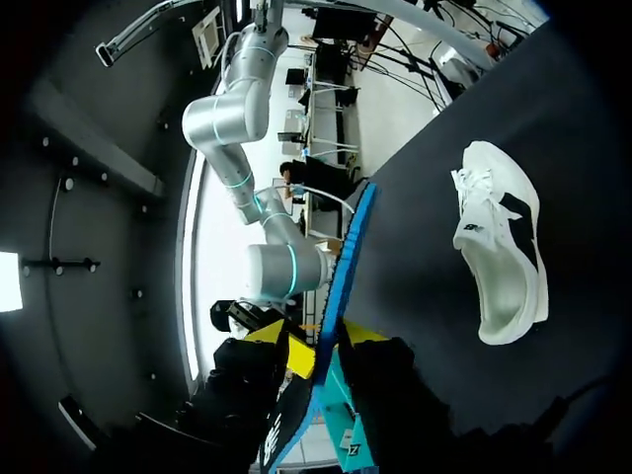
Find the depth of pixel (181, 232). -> 2.67 meters.
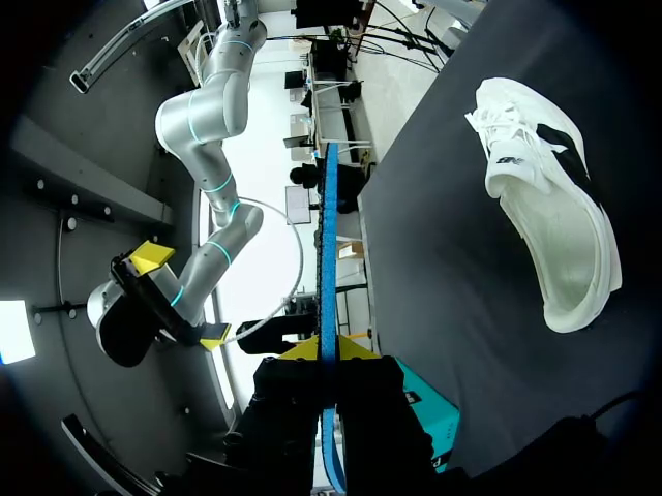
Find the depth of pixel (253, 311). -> 3.08 meters.
